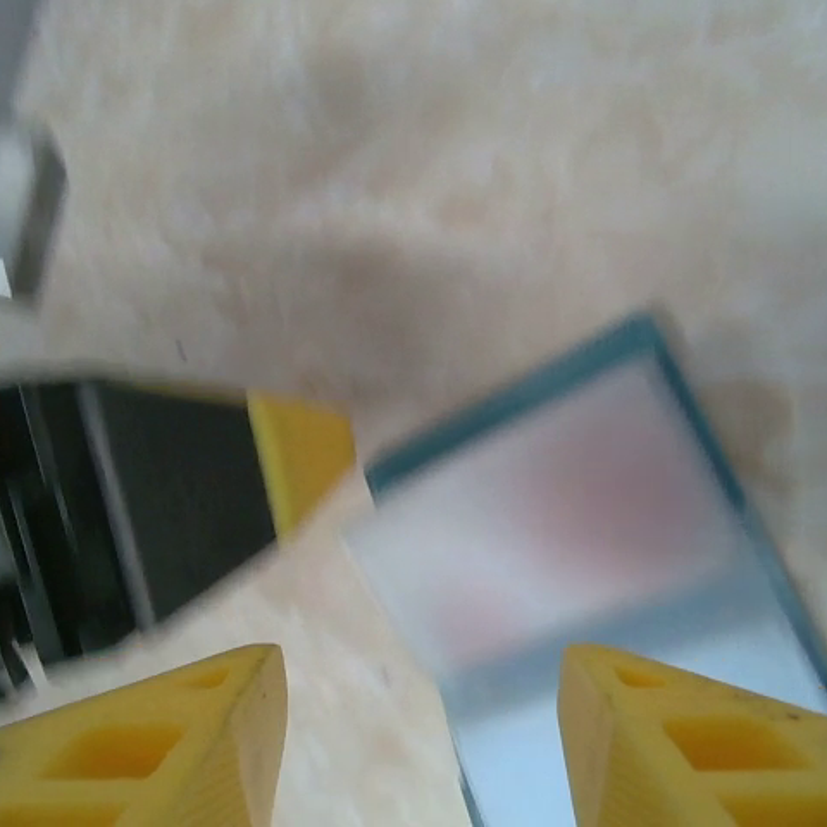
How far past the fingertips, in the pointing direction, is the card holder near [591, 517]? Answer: 9.2 cm
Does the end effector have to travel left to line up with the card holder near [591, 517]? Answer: nope
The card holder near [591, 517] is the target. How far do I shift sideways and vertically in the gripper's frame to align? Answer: 4.9 cm to the right; 3.6 cm down
